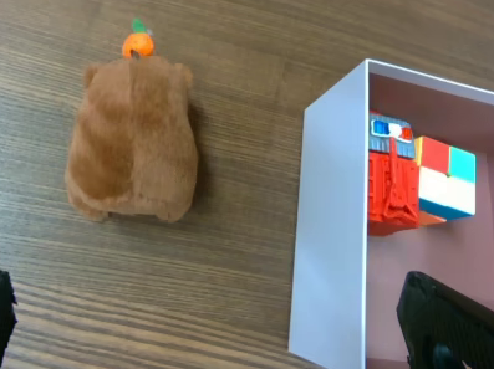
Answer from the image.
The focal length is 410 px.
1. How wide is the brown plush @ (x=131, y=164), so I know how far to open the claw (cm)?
6.8
